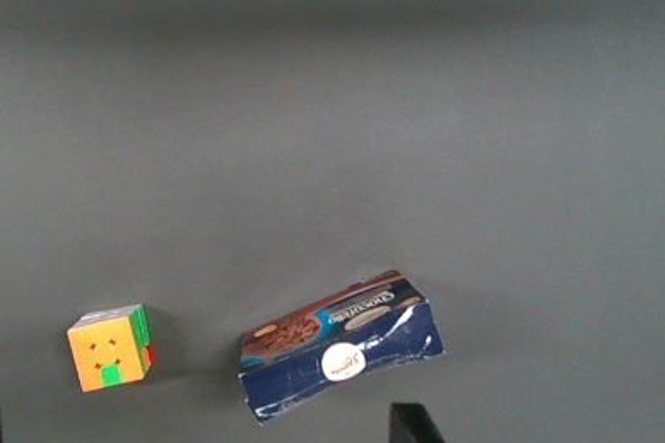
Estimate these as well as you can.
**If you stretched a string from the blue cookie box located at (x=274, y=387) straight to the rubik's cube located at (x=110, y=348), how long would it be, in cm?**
14.0

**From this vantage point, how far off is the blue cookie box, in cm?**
52.3

